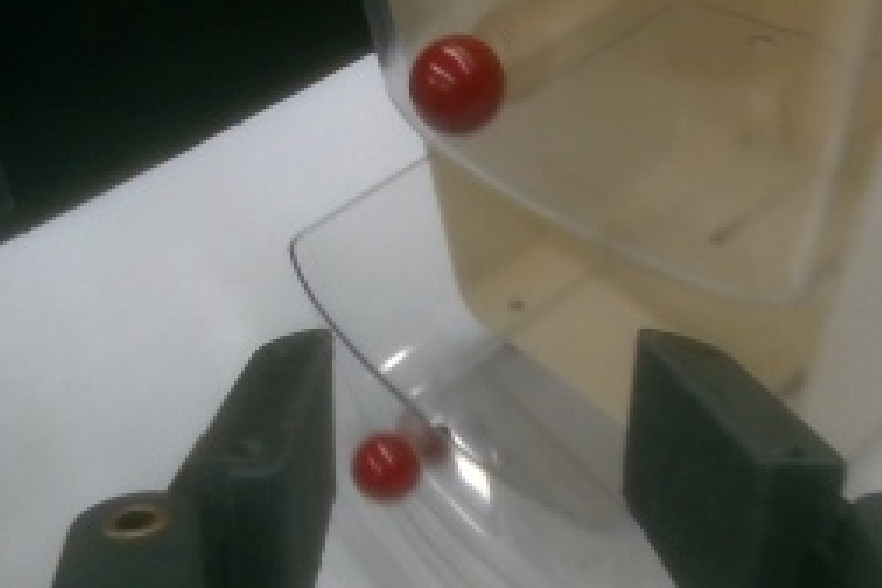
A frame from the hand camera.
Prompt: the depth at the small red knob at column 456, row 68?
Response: 0.129 metres from the camera.

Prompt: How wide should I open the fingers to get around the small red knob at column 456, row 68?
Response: It measures about 0.016 metres.

